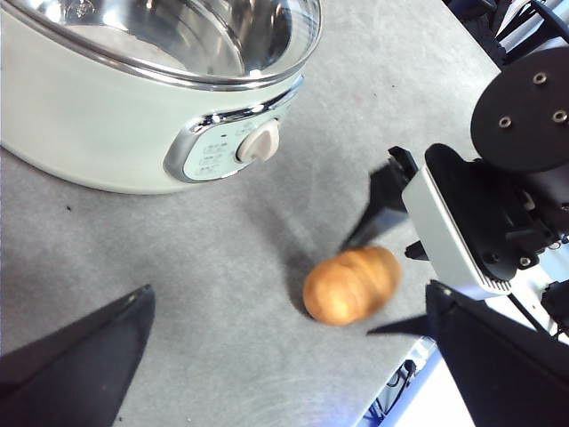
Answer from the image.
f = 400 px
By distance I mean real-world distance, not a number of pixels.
point (246, 278) distance from point (108, 271):
4.1 in
depth to point (34, 120):
9.2 in
point (253, 208) distance from point (148, 116):
6.2 in
point (253, 208) z distance from camera:
14.6 in
